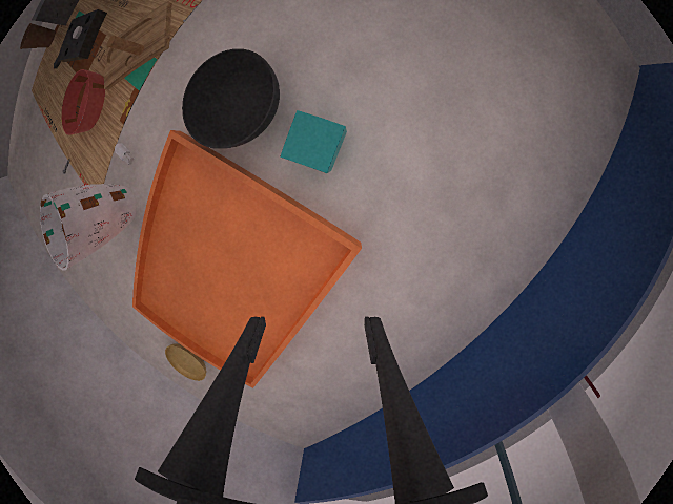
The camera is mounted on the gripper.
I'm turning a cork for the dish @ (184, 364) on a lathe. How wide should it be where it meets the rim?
0.092 metres

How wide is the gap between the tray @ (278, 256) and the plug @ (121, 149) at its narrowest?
0.066 metres

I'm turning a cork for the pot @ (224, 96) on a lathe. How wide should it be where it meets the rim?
0.100 metres

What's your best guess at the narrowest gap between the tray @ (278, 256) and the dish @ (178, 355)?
0.015 metres

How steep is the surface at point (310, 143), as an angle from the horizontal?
0 degrees

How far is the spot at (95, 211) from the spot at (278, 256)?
0.244 metres

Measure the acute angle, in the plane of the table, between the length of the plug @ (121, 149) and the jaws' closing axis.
40 degrees

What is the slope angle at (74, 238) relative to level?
89 degrees

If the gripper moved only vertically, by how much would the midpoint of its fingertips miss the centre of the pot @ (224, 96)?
0.183 metres

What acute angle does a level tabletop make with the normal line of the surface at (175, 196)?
90 degrees

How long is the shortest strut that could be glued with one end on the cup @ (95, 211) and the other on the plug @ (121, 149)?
0.034 metres

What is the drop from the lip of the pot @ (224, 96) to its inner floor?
0.040 metres

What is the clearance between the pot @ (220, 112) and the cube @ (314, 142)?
0.023 metres

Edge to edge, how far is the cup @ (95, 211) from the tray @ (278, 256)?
0.029 metres

